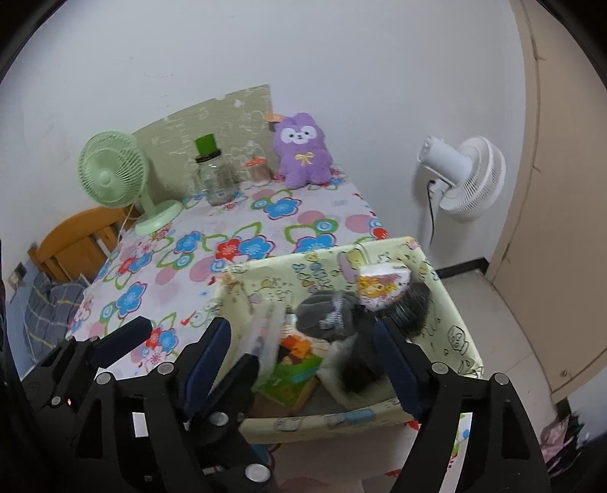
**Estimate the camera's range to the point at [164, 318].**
0.316 meters

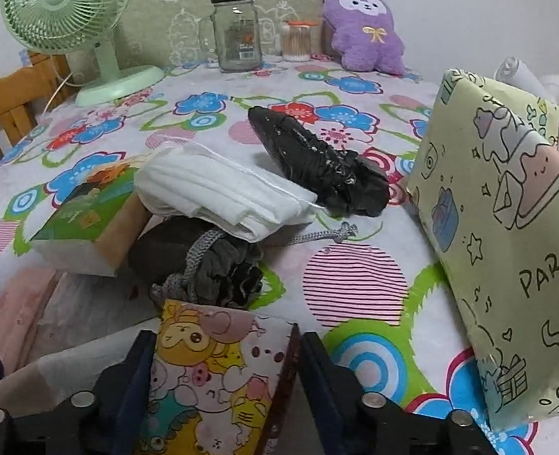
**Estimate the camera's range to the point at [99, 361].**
0.107 meters

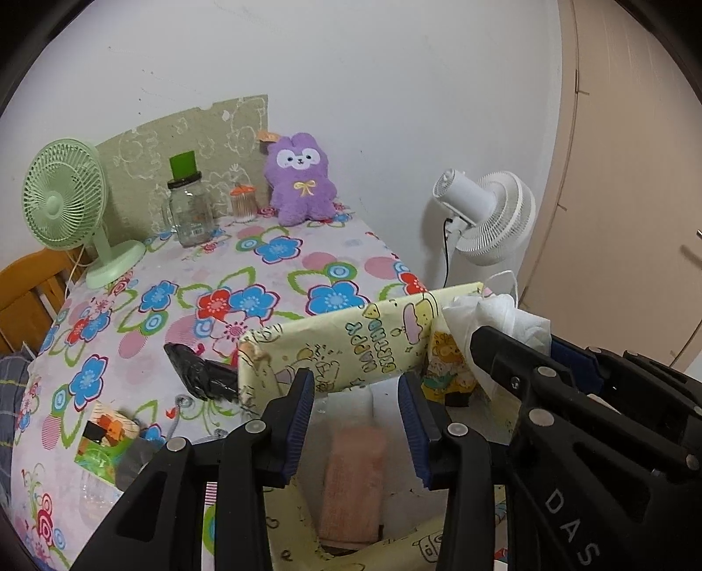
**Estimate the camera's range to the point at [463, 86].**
0.539 meters

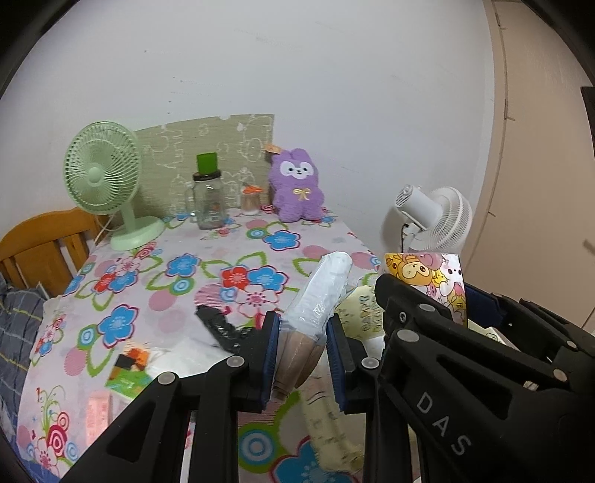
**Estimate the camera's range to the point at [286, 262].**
0.434 meters

